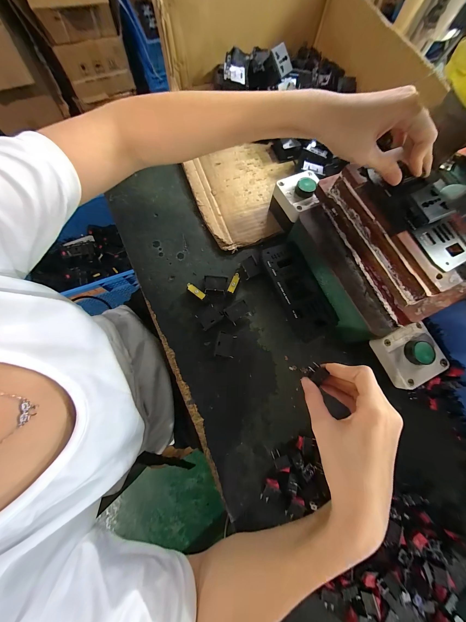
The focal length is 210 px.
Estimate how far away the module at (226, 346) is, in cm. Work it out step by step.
Edges: (227, 333), (223, 357)
Real size ≈ 3.5 cm
Apparent size = √((227 - 223)² + (357 - 333)²) = 24 px
Distance = focal length · real size / apparent size = 210 · 3.5 / 24 = 30.6 cm
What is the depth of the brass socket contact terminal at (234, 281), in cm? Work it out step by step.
Edges: (238, 273), (229, 293)
Real size ≈ 3.2 cm
Apparent size = √((238 - 229)² + (293 - 273)²) = 22 px
Distance = focal length · real size / apparent size = 210 · 3.2 / 22 = 30.5 cm
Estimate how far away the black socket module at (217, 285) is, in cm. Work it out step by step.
Edges: (204, 284), (228, 284)
Real size ≈ 3.7 cm
Apparent size = 228 - 204 = 24 px
Distance = focal length · real size / apparent size = 210 · 3.7 / 24 = 32.4 cm
